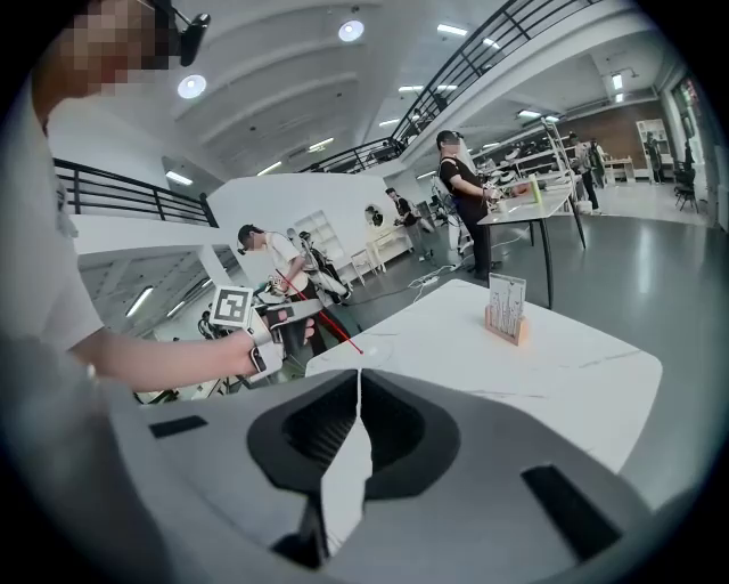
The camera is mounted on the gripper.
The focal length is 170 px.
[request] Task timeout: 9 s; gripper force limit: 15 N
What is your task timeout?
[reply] The task timeout is 9 seconds.
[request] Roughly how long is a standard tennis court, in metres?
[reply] A standard tennis court is about 23.77 metres long.
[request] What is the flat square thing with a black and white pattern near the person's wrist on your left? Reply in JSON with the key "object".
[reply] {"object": "fiducial marker"}
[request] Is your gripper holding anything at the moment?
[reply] No, I can't see anything held in my gripper.
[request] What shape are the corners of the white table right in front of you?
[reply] The corners of the white table are rounded.
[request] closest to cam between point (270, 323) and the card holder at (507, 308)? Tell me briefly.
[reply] Closer: point (270, 323)
